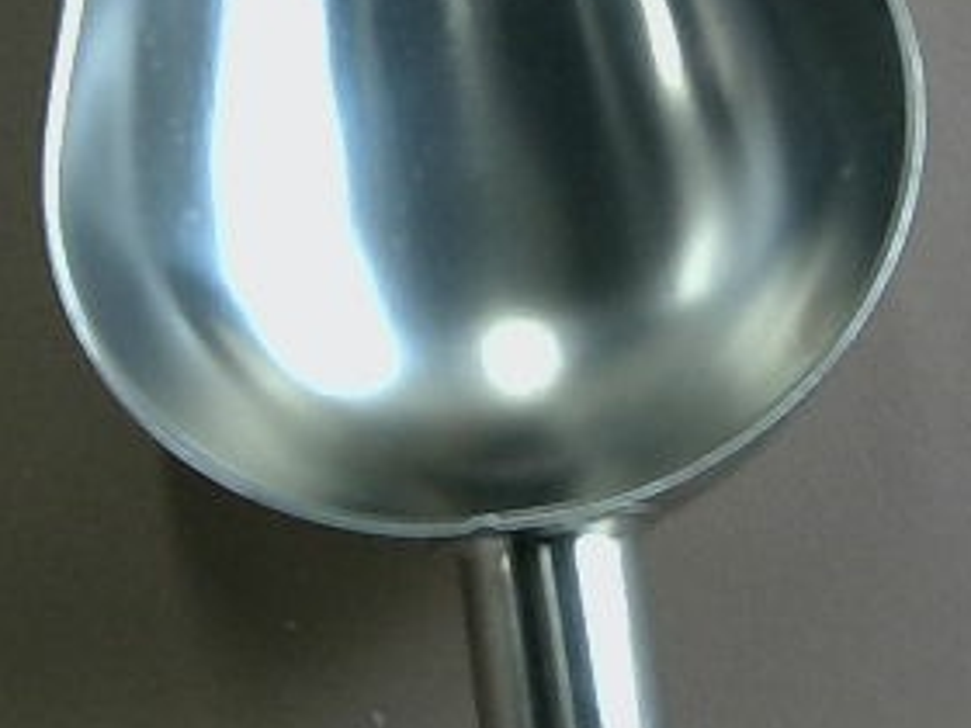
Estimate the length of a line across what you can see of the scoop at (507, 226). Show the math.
Actual size ≈ 8.8 cm
Edges: (48, 156), (881, 284)
Size in the image = √((881 − 48)² + (284 − 156)²) = 843 px
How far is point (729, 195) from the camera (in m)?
0.18
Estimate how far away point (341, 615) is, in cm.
20.1
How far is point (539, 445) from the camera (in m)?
0.18
